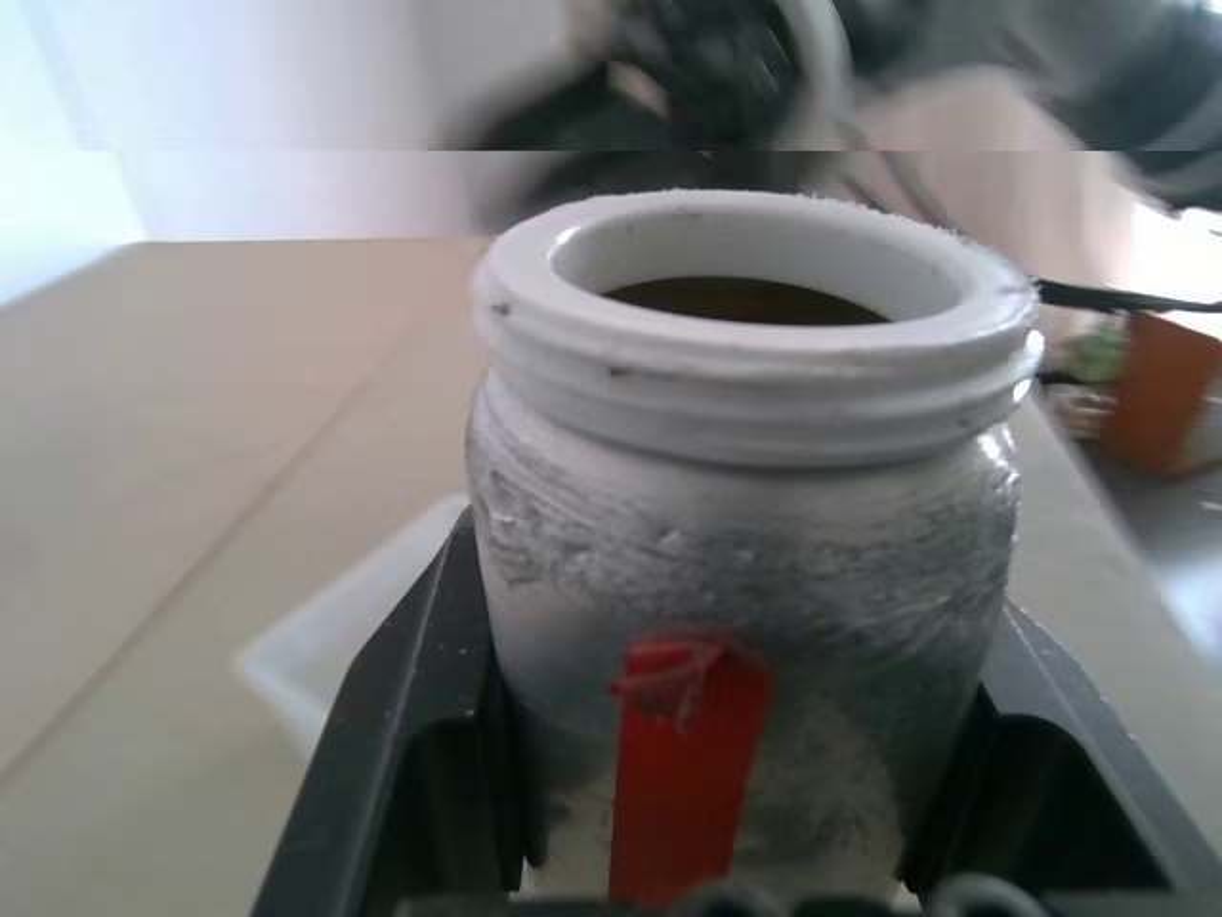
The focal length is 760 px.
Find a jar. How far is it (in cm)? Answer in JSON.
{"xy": [799, 491], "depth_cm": 5.2}
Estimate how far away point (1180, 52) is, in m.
0.264
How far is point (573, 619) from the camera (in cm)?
5.7
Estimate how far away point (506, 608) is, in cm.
6.1
